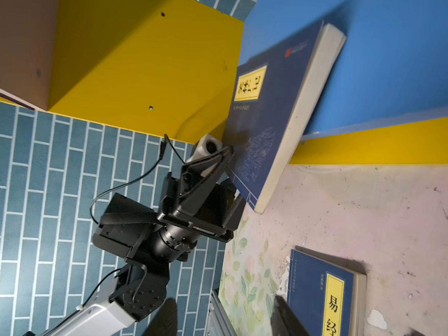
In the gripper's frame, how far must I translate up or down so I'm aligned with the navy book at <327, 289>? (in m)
0.148 m down
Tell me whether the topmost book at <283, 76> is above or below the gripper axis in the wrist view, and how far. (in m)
0.089 m up
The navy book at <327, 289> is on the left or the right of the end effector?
Right
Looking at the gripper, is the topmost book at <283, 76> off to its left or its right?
Right
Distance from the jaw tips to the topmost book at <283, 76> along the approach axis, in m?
~0.140 m
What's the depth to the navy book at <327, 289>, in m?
~0.274 m
